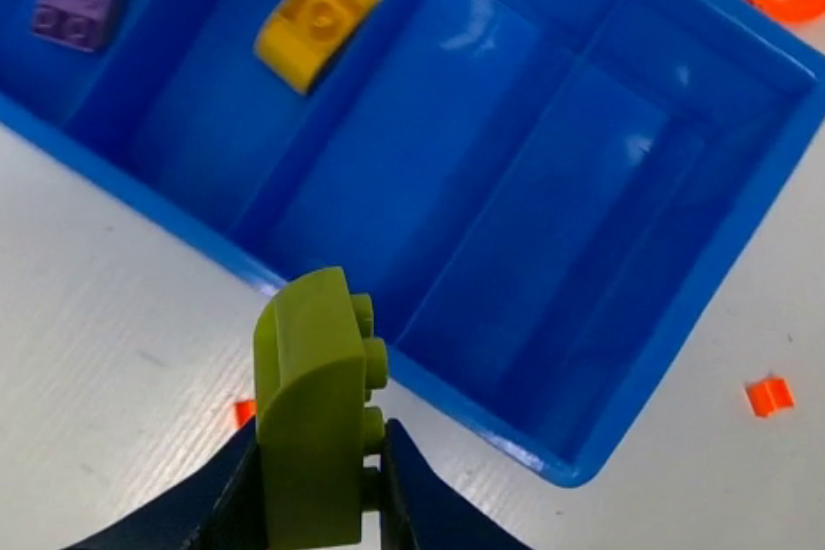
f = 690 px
[request] Which side of the lime green lego at (318, 355) needs a block so the small orange lego at (769, 397) can't slide sideways into it, left or right, from the camera's view?
[reply] right
[request] To put a marker next to the small orange lego at (769, 397) on the side farthest from the lime green lego at (318, 355), should it go on the left or right of the small orange lego at (769, 397) in the photo?
[reply] right
[request] If you guide a person sharing the camera's view toward the blue tray at (542, 152) by clock directions, with 12 straight ahead, is it closer to 9 o'clock or 3 o'clock?
[reply] 3 o'clock
[request] Suppose the lime green lego at (318, 355) and the small orange lego at (769, 397) were shifted, keeping their distances from the camera, so it looked straight through both. Which would be at the back, the lime green lego at (318, 355) or the small orange lego at (769, 397)?
[reply] the small orange lego
[request] If the camera pans steadily, which direction, right or left, keeps the blue tray at (542, 152) in view the longest?
[reply] right
